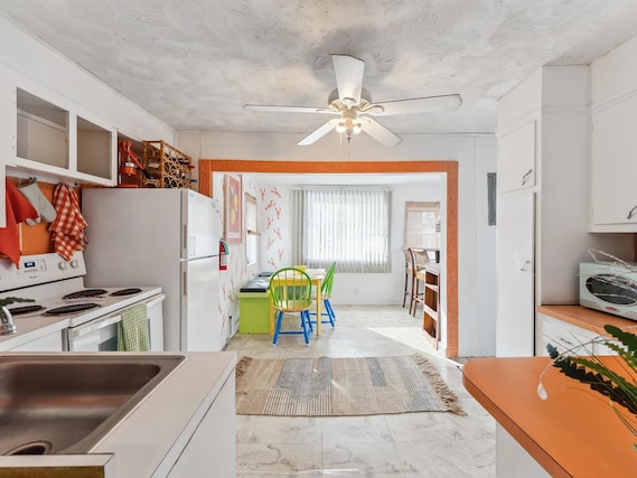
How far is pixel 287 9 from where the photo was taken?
1.54m

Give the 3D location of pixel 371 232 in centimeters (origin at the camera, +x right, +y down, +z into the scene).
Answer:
(93, -12, 581)

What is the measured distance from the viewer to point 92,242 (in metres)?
2.41

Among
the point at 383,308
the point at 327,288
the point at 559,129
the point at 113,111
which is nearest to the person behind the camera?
the point at 559,129

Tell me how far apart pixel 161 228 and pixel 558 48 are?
8.92 ft

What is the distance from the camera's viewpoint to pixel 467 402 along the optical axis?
244cm

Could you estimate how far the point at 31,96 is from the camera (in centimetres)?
179

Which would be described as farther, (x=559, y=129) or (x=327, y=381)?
(x=327, y=381)

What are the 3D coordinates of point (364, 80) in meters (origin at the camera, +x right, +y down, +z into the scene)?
(0.31, -1.06, 2.21)

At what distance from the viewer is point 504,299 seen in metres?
2.38

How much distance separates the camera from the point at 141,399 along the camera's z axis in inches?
30.7

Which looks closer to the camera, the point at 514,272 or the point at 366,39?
the point at 366,39

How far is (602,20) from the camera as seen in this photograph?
1580 mm

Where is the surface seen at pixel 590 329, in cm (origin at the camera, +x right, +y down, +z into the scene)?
(131, 44, 155)

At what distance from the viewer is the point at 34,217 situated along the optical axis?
1900mm

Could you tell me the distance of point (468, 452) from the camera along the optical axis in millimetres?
1901

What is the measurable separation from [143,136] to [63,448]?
2.54 m

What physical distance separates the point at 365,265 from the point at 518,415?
5096mm

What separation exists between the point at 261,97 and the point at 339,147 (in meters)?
1.01

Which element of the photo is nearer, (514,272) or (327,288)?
(514,272)

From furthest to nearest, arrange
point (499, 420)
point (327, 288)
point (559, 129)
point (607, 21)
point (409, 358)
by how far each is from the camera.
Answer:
point (327, 288) → point (409, 358) → point (559, 129) → point (607, 21) → point (499, 420)

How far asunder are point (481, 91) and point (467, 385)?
2.21 metres

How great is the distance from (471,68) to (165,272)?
2.47 metres
